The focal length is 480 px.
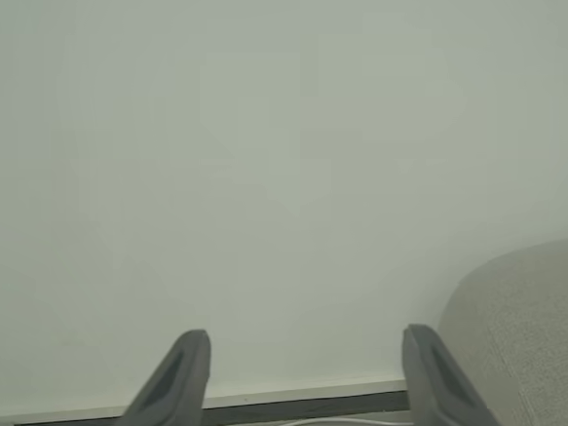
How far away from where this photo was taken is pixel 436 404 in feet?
0.26

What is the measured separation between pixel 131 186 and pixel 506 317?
1.659ft

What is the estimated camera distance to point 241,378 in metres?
0.79

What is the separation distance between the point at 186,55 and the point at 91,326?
17.93 inches

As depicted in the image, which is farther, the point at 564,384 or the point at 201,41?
the point at 201,41

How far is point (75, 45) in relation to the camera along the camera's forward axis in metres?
0.62

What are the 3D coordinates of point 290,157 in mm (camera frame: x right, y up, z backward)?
(8, 70, -638)

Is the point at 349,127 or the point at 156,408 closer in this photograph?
the point at 156,408

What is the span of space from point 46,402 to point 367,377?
602 millimetres

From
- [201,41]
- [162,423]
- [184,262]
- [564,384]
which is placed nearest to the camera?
[162,423]

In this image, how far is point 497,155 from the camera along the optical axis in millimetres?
609

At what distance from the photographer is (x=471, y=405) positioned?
0.08 m

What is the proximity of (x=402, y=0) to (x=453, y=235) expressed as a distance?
295mm

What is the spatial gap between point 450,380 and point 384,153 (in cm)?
55.5

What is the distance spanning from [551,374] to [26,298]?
75.9cm

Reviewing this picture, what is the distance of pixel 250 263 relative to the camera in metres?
0.70

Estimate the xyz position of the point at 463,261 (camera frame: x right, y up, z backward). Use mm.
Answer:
(254, -68, -669)

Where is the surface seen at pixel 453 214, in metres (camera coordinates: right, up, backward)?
(0.228, -0.003, -0.645)

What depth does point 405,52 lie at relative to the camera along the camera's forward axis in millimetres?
578

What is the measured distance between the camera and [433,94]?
0.59 m

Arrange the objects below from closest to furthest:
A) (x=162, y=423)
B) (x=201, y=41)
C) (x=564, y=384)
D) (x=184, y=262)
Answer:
(x=162, y=423) → (x=564, y=384) → (x=201, y=41) → (x=184, y=262)

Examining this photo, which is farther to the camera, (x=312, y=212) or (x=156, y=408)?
(x=312, y=212)

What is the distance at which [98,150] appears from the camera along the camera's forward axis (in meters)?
0.66
